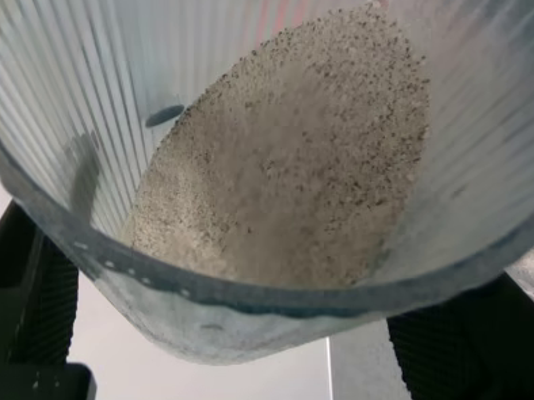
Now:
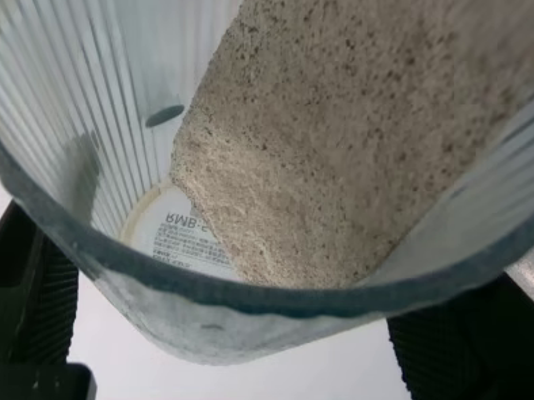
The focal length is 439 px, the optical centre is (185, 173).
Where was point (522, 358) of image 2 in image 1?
on the gripper
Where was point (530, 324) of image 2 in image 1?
on the gripper
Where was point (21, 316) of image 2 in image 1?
on the gripper
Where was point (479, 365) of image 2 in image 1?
on the gripper
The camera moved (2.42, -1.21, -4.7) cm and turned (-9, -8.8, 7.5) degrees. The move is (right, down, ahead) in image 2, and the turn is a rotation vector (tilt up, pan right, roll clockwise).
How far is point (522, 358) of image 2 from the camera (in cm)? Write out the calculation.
In image 1: it moves with the camera, so can't triangulate
Depth ≈ 7.0 cm
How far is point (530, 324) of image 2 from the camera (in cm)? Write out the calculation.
In image 1: it moves with the camera, so can't triangulate
Depth ≈ 7.5 cm
